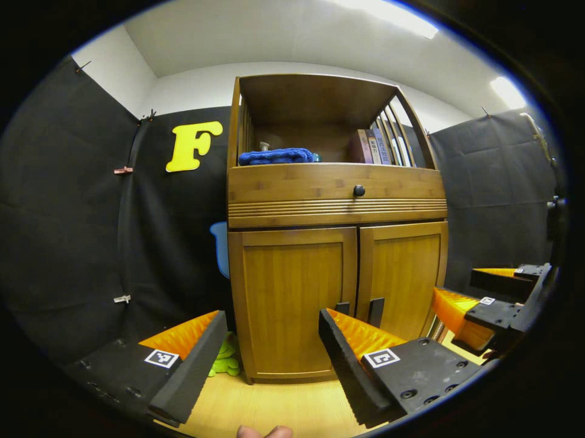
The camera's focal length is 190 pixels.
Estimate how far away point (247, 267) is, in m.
0.41
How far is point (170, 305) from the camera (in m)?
0.81
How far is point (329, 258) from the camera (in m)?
0.40
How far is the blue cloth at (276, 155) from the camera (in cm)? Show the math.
Real size: about 18.6 cm
Endpoints: (238, 158), (312, 154)
Size in the image = sqrt((312 - 238)^2 + (158 - 154)^2) = 74 px
Depth = focal length * real size / size in the image = 190 * 18.6 / 74 = 47.8 cm
